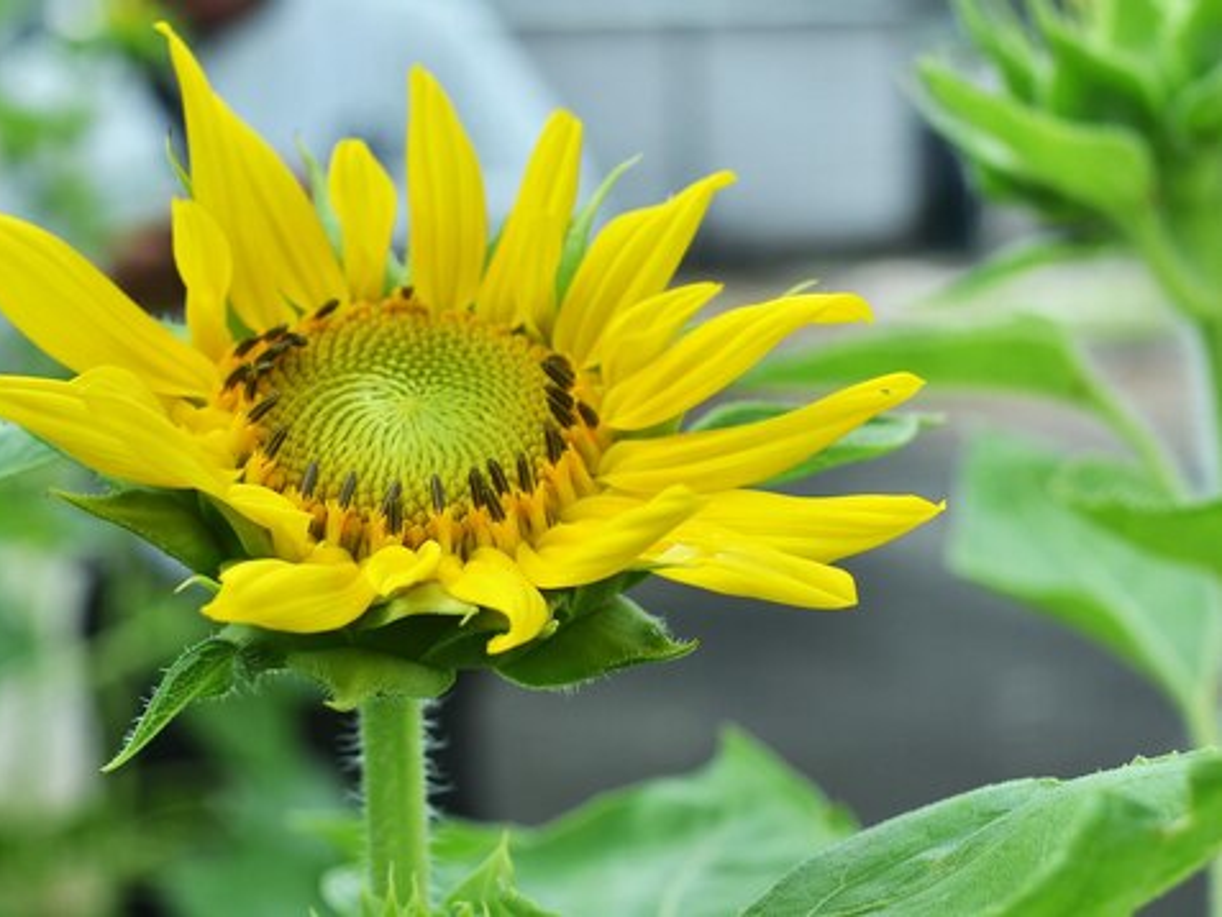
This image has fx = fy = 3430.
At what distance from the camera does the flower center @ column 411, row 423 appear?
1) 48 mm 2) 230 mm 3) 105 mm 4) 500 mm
4)
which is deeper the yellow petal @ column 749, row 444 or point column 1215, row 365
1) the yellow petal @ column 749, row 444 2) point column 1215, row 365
2)
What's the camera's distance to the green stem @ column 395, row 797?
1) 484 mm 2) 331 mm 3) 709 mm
1)
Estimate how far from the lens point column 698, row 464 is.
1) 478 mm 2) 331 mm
1)
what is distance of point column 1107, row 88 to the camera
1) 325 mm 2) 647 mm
2)
